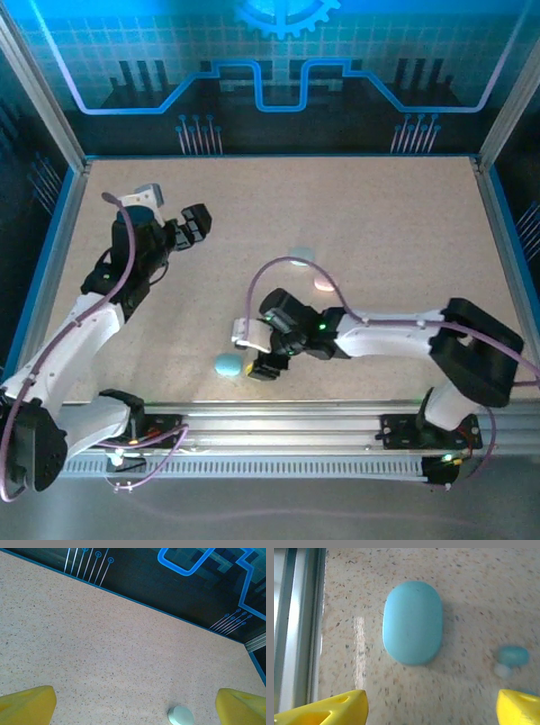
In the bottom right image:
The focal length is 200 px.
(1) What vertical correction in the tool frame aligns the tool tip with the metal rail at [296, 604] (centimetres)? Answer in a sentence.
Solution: Moving 1.6 cm up aligns it.
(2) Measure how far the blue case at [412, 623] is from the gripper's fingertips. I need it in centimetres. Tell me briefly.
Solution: Roughly 5.4 cm.
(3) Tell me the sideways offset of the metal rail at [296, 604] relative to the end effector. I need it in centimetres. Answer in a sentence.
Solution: I'd say 11.3 cm left.
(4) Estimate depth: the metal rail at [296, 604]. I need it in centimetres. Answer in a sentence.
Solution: That's 16.4 cm.
